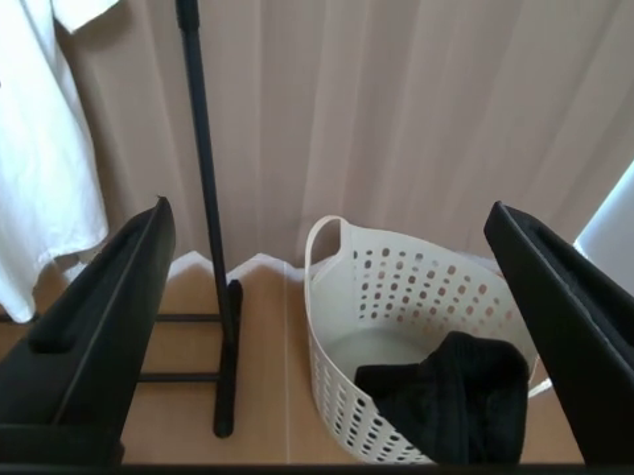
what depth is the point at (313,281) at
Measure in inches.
31.6 inches or so.
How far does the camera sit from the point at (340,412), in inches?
That's 29.4 inches.
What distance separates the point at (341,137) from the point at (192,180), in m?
Close to 0.375 meters.
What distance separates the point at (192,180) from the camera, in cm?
Looks like 102.0 centimeters.
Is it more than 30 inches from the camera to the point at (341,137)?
Yes.
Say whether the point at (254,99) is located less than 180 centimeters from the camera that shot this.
Yes.
